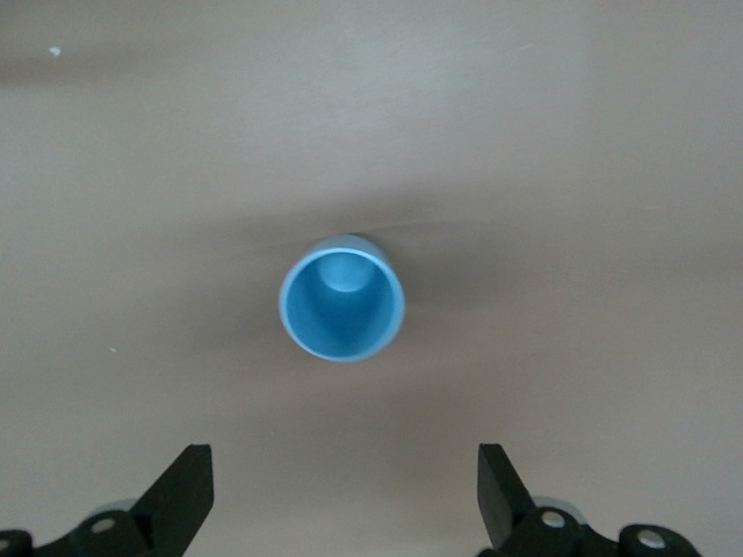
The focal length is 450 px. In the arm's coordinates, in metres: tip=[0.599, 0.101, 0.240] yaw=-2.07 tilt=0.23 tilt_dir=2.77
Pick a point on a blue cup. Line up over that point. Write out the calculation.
Blue cup: pixel (341, 298)
Spot straight below the gripper: (354, 270)
Gap right in the picture ≈ -0.011 m
Gap up in the picture ≈ -0.024 m
Picture right, in the arm's axes = (cos(yaw), sin(yaw)) = (cos(-2.07), sin(-2.07)) = (-0.479, -0.878)
Picture up, in the arm's axes = (-sin(yaw), cos(yaw)) = (0.878, -0.479)
Move = gap right * picture right + gap up * picture up = -0.011 * (-0.479, -0.878) + (-0.024) * (0.878, -0.479) = (-0.016, 0.021) m
New position = tip + move = (0.599, 0.101) + (-0.016, 0.021) = (0.583, 0.122) m
Length of the move = sqrt((-0.016)^2 + 0.021^2) = 0.026 m
Lined up already (within 0.02 m)? 0.026 >= 0.02, so no
